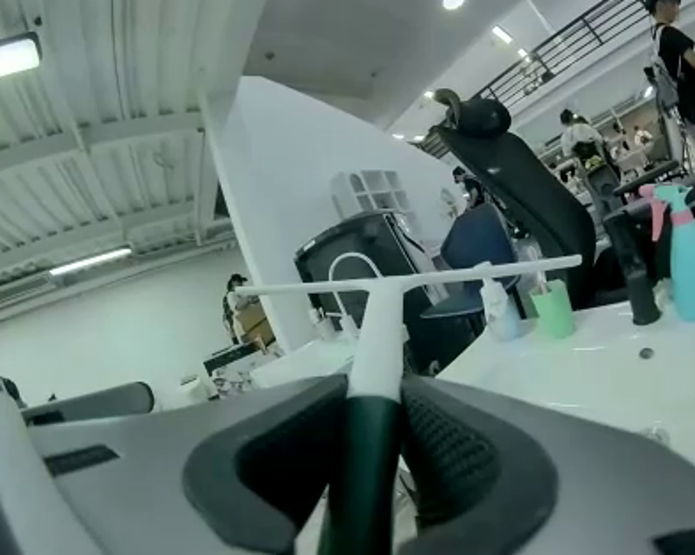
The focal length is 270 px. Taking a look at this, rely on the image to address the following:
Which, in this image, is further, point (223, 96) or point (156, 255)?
point (156, 255)

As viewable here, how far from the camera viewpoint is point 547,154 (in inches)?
165.61

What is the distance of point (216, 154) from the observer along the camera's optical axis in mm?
1609

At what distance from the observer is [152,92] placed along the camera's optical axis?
1.538 meters

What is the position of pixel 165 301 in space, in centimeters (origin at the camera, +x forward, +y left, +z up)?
(401.0, 296.2, -43.4)

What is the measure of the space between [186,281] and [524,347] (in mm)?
4865

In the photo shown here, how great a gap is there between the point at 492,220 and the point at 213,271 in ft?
14.793

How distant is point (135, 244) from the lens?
11.502ft

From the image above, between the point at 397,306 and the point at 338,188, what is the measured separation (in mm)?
2931

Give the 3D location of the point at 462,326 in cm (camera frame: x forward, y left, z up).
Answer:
(163.0, -73.7, -32.8)

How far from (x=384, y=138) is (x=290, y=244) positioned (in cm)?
289.6

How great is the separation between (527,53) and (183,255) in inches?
298.24

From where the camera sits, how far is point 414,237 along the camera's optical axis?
162.7 cm

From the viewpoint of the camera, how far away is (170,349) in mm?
3918

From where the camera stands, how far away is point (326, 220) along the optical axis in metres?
2.775

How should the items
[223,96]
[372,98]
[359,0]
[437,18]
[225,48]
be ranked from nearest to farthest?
1. [225,48]
2. [223,96]
3. [359,0]
4. [437,18]
5. [372,98]

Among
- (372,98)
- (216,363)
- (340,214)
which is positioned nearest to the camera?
(216,363)

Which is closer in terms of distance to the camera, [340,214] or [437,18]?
[340,214]

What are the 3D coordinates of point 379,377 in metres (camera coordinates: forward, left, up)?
(0.101, -0.012, -0.039)

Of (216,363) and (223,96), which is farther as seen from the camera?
(216,363)

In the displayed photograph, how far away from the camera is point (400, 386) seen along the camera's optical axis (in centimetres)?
10.0

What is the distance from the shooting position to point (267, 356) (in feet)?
5.559

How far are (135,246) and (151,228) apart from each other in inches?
18.93
